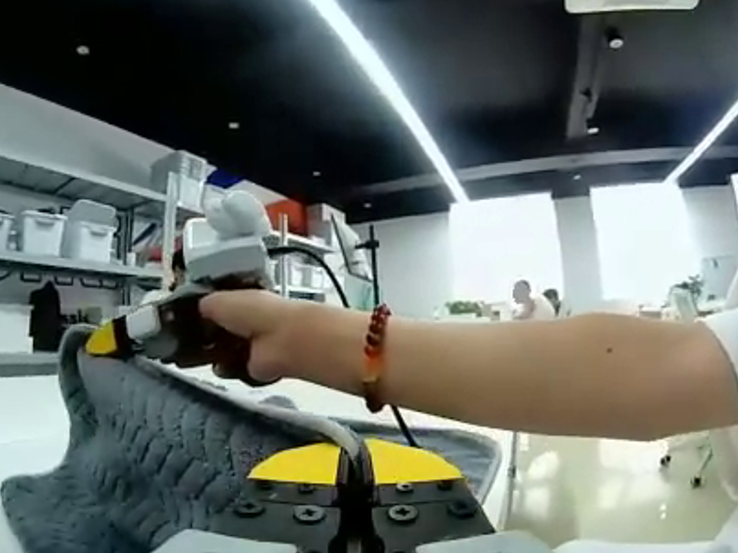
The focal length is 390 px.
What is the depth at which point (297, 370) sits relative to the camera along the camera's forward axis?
0.876 feet

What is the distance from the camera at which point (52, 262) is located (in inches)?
64.41

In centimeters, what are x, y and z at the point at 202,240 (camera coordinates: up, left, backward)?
(3.0, 13.9, -30.2)

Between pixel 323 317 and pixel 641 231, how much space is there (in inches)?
232.81

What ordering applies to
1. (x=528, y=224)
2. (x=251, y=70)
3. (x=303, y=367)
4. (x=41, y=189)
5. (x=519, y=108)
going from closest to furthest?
(x=303, y=367) < (x=41, y=189) < (x=251, y=70) < (x=519, y=108) < (x=528, y=224)

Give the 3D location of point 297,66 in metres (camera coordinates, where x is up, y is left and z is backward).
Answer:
(1.620, 0.536, -2.650)

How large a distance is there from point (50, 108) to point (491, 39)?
11.413ft

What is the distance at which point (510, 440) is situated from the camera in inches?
18.47

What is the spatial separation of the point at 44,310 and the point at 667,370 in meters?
2.730

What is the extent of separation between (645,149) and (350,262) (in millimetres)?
4475

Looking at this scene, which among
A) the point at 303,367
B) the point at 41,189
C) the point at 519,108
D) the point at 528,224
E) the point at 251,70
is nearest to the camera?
the point at 303,367

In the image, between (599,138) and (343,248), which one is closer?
(343,248)

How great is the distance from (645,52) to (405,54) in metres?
2.153

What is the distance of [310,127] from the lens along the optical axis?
353.6cm

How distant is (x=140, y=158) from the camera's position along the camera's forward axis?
2866 millimetres

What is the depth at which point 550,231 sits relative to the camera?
5160mm

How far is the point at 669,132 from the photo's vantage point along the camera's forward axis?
3554 mm

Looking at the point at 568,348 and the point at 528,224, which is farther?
the point at 528,224

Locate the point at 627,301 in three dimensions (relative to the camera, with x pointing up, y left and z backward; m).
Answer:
(-0.357, -3.670, -4.610)

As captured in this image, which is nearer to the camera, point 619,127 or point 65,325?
point 65,325

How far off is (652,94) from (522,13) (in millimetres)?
1948

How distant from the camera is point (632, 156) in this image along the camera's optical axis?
4.137 m

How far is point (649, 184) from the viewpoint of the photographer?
14.981 feet
